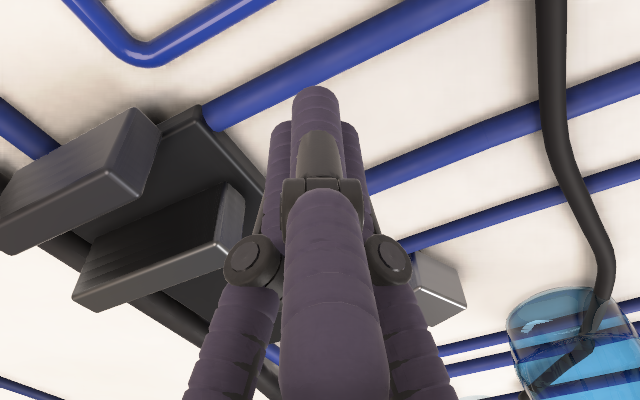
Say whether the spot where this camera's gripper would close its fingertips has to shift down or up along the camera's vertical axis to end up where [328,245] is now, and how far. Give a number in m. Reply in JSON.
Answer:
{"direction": "down", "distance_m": 0.023}

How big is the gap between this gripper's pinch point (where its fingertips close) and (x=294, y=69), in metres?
0.083

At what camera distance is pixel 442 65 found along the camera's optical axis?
21.0cm

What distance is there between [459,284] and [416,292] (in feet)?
0.155

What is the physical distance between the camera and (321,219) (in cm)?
7.4

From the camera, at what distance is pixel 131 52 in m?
0.192

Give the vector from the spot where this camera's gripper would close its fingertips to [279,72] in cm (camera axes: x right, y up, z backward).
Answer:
(-1.7, 4.3, -7.3)

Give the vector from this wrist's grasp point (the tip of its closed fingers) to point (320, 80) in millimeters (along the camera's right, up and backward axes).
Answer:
(2, 39, -73)

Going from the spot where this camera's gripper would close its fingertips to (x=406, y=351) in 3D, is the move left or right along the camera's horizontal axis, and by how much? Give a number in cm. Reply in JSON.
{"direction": "right", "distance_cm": 1.9}

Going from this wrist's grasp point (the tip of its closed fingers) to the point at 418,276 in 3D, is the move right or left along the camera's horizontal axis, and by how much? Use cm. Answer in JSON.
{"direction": "right", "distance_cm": 6.7}

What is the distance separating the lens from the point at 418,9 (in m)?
0.181

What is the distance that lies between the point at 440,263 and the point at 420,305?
37 mm

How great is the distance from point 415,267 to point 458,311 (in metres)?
0.048

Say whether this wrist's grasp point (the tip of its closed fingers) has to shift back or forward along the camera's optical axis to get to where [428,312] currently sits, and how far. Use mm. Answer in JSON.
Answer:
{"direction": "forward", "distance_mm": 182}

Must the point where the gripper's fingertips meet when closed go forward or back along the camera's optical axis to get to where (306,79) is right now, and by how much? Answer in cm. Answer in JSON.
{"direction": "forward", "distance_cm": 7.1}

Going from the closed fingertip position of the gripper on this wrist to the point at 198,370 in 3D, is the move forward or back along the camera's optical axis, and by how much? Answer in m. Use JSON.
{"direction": "back", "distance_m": 0.040}

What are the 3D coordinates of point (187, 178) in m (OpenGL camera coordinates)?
(-0.071, 0.012, -0.237)

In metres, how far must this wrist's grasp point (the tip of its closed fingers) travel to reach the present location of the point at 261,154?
0.121

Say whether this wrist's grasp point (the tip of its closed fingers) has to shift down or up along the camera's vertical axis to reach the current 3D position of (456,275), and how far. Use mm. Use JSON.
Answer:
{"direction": "down", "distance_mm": 72}

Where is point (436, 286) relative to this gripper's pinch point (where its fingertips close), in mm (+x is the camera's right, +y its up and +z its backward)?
(81, -75, -170)
